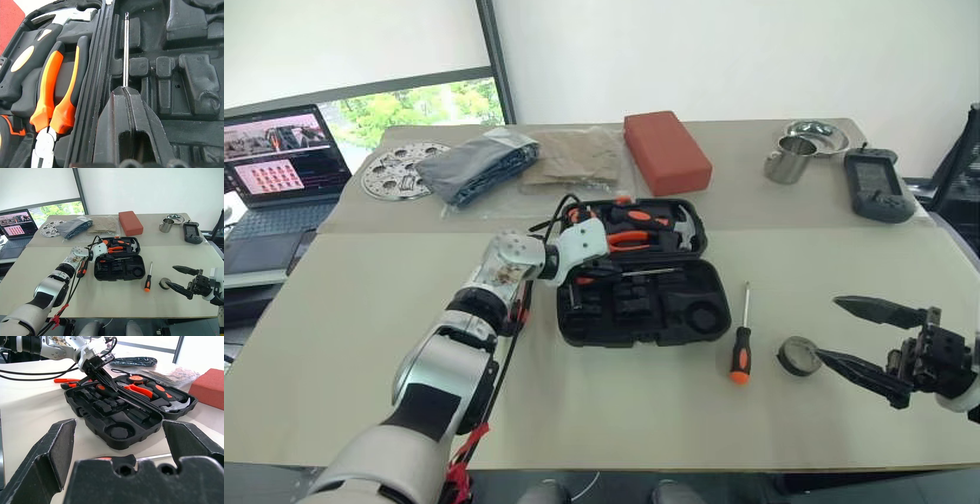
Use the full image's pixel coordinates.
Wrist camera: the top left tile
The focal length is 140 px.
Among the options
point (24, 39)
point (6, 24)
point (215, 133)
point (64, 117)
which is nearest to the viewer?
point (215, 133)

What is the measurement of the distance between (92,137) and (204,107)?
3.05 inches

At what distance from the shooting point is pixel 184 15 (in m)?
0.13

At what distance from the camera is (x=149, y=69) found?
0.11 meters

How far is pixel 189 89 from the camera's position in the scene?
3.87 inches

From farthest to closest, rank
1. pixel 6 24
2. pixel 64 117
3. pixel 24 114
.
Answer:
pixel 6 24 > pixel 24 114 > pixel 64 117

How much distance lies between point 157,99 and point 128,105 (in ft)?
0.14

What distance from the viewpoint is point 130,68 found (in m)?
0.12

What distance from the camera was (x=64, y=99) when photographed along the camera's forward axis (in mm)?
120

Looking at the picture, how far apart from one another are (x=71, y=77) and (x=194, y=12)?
0.13 meters

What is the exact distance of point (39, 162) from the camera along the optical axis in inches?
4.27

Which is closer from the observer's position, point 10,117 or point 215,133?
point 215,133

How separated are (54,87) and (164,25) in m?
0.13

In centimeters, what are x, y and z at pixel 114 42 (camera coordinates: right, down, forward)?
(0.3, -4.2, 13.7)

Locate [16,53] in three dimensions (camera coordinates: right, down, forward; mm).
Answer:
(-130, -42, 185)

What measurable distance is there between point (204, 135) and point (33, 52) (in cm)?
18.3

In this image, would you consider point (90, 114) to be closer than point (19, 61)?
Yes

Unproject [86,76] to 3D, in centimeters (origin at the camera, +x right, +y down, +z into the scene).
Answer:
(-2.3, -0.7, 12.0)

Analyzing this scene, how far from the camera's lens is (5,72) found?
168mm

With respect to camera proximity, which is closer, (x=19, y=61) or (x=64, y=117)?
(x=64, y=117)

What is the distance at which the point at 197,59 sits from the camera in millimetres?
104

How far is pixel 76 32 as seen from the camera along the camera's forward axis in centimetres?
16.3

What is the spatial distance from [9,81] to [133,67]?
0.13 meters
